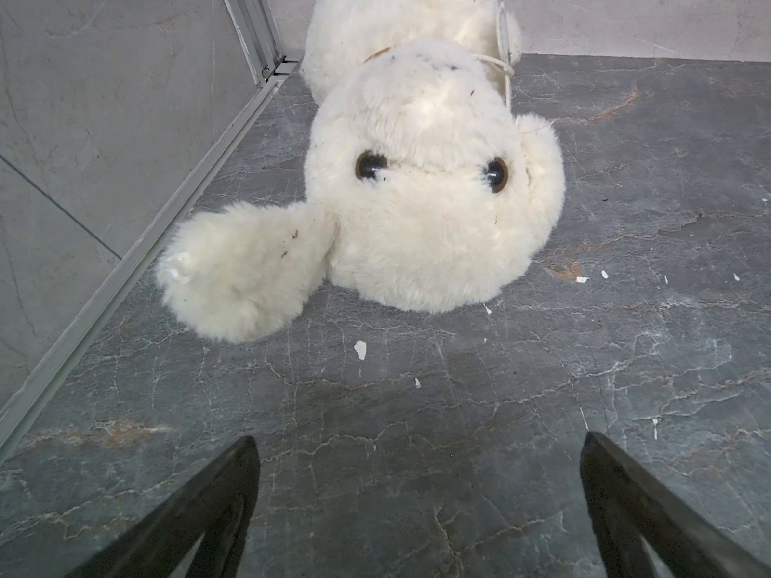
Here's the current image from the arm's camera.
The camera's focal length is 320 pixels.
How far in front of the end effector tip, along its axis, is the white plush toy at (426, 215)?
The along-axis distance from the fingertips to the white plush toy at (426, 215) works out to 0.067m.

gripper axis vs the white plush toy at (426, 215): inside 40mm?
no

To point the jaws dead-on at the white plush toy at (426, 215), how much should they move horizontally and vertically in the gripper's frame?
To line the gripper up with the white plush toy at (426, 215) in its own frame, it should move 0.002m right and 0.051m up.

